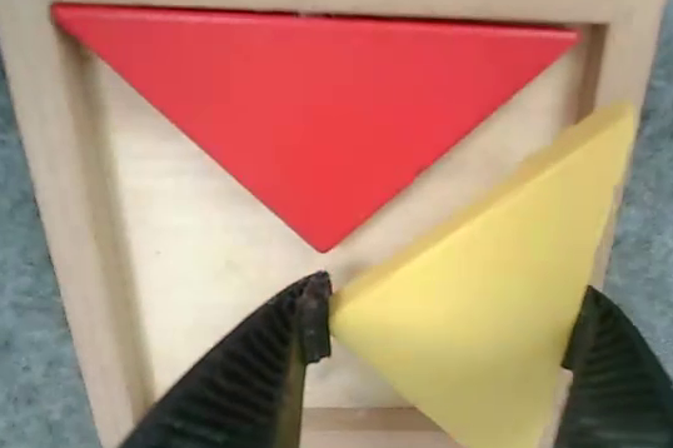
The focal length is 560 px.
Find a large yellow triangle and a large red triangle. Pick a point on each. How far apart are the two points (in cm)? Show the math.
Large yellow triangle: pixel (480, 318), depth: about 10.9 cm
Large red triangle: pixel (318, 105), depth: about 10.9 cm
Offset across the image: about 5.2 cm
Depth offset = 10.9 - 10.9 = 0.0 cm
Distance = sqrt(offset across the image^2 + depth offset^2) = sqrt(5.2^2 + 0.0^2) = 5.2 cm
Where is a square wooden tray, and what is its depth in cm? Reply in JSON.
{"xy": [55, 218], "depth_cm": 11.8}
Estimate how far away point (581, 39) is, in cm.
11.3
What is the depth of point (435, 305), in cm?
10.8
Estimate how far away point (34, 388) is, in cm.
14.9
